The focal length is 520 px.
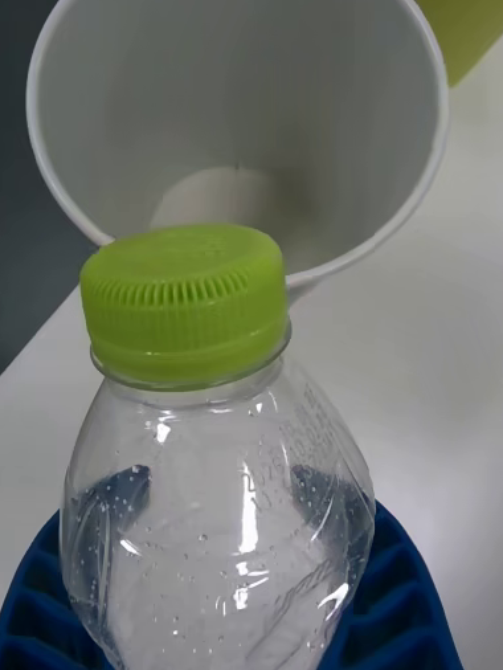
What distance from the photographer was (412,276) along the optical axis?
0.483 metres

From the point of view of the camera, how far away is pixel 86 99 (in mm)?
303

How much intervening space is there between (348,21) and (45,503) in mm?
414

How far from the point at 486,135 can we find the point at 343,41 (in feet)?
0.875

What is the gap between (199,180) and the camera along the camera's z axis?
48.2 centimetres

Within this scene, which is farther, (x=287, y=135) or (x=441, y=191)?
(x=441, y=191)

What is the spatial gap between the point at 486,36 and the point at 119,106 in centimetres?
31.3

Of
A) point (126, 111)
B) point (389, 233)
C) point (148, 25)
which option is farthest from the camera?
point (126, 111)

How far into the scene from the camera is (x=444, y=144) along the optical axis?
0.253 meters

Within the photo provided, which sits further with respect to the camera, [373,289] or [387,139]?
[373,289]

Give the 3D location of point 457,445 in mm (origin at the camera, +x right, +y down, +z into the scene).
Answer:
(177, 95, 459)

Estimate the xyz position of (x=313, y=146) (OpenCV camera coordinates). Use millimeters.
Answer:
(49, -152, 416)

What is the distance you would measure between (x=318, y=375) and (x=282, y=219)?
147 mm

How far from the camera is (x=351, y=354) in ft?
1.528

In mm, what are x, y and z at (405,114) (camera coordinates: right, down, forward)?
(85, -122, 287)

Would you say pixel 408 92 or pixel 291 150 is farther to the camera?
pixel 291 150

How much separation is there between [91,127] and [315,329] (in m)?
0.250

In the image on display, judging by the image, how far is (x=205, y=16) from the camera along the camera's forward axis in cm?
32.3

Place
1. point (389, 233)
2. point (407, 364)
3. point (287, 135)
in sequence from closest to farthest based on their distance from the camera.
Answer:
point (389, 233)
point (287, 135)
point (407, 364)

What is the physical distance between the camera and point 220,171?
1.591 ft

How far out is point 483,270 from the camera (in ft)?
1.605

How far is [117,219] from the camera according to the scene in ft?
1.239

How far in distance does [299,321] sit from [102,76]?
0.254 metres
